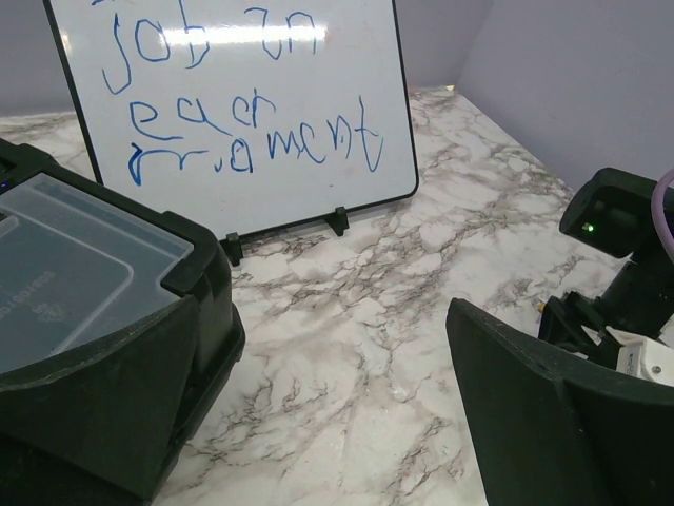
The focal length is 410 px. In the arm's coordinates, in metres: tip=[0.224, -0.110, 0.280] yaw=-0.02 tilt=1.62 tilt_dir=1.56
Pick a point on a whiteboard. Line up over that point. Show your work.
Whiteboard: at (242, 116)
Going straight down, the gripper lands at: (255, 495)
Gap right in the picture ≈ -0.074 m
Gap up in the picture ≈ 0.356 m
Picture right, in the arm's axes = (cos(yaw), sin(yaw)) = (cos(-0.02), sin(-0.02)) = (1.000, -0.020)
Picture up, in the arm's axes = (-sin(yaw), cos(yaw)) = (0.020, 1.000)
Move = gap right · picture right + gap up · picture up = -0.074 · (1.000, -0.020) + 0.356 · (0.020, 1.000) = (-0.067, 0.357) m
Goal = tip + move = (0.224, -0.110) + (-0.067, 0.357) = (0.157, 0.247) m
Distance to move = √((-0.067)² + 0.357²) = 0.363 m
Already lined up (within 0.02 m)? 0.363 ≥ 0.02, so no
